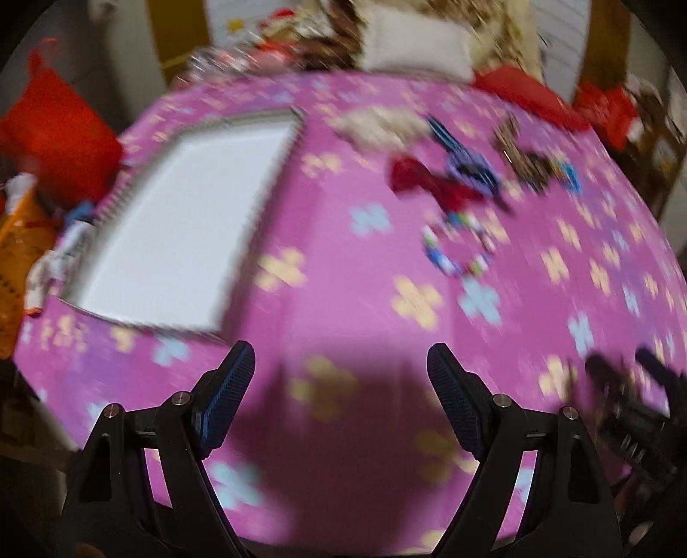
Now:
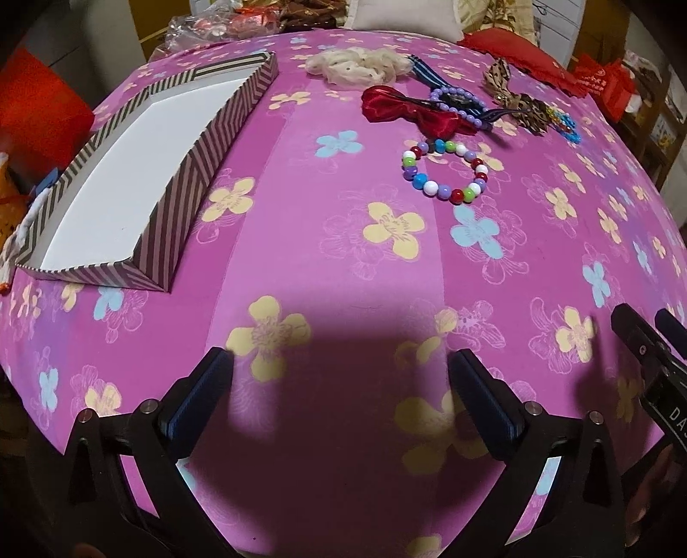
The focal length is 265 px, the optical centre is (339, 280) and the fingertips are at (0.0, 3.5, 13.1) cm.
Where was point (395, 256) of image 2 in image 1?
[418, 326]
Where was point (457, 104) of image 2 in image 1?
[470, 173]
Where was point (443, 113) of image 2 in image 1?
[458, 187]
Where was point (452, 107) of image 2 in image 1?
[465, 176]
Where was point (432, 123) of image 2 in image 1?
[449, 197]
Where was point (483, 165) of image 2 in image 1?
[490, 238]
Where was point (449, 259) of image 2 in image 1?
[458, 327]
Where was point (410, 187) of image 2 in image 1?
[429, 263]
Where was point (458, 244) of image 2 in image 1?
[466, 314]
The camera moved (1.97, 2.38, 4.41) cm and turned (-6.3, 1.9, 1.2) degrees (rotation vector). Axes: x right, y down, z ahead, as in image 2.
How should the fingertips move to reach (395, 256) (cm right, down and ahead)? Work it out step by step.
In image 1: (418, 326)
Lens distortion: too large to triangulate
Depth ≈ 13.8 cm
Right of the camera = (x - centre x) * depth / focal length = (395 - 339) * 13.8 / 265 = 2.9 cm
Down from the camera = (y - centre y) * depth / focal length = (256 - 280) * 13.8 / 265 = -1.2 cm
Offset = (right, down, depth) - fingertips = (2.9, -1.2, 13.8) - (0.0, 3.5, 13.1) = (2.9, -4.7, 0.7) cm
Is that point where the fingertips would close? no
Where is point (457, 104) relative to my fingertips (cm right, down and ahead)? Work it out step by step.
In image 1: (470, 173)
Lens distortion: too large to triangulate
Depth ≈ 21.0 cm
Right of the camera ≈ 12.2 cm
Down from the camera ≈ -18.3 cm
Offset = (right, down, depth) - fingertips = (12.2, -18.3, 21.0) - (0.0, 3.5, 13.1) = (12.2, -21.8, 7.9) cm
Is that point where the fingertips would close? no
